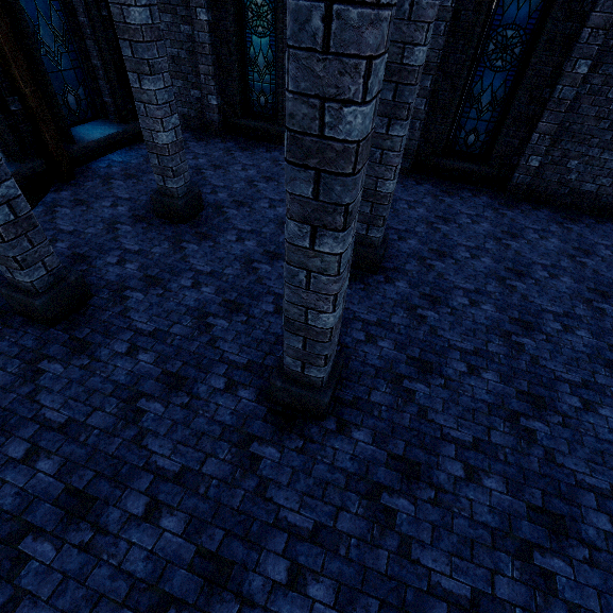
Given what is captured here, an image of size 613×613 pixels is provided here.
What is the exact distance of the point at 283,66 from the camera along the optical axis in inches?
358

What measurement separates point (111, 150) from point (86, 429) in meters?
8.25

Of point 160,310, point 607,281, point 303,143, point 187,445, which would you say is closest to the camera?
point 303,143

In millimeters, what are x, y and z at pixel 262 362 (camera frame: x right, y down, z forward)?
(-586, 764, 4685)

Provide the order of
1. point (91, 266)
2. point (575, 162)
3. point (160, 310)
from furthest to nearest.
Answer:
point (575, 162) → point (91, 266) → point (160, 310)

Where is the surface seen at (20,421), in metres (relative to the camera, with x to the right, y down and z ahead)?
(-3.21, 1.29, 3.97)

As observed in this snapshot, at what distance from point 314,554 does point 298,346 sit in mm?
1918

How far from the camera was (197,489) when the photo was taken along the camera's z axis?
353 centimetres

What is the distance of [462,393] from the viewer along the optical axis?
4.48 metres

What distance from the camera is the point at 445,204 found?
837cm

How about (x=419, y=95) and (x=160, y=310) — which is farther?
(x=419, y=95)

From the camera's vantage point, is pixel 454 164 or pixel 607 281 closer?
pixel 607 281

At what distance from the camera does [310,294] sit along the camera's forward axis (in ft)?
9.51

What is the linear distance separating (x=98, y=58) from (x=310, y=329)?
9.35 m

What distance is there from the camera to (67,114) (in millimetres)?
8393

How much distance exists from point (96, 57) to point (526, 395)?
11281 millimetres

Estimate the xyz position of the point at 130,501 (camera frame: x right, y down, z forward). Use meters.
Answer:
(-1.73, 1.92, 3.43)

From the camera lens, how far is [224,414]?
412 centimetres

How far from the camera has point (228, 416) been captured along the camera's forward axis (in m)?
4.10

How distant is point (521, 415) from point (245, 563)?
11.9 feet

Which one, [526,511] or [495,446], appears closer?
[526,511]

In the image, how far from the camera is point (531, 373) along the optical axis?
477 centimetres

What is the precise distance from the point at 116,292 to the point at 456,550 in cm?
563
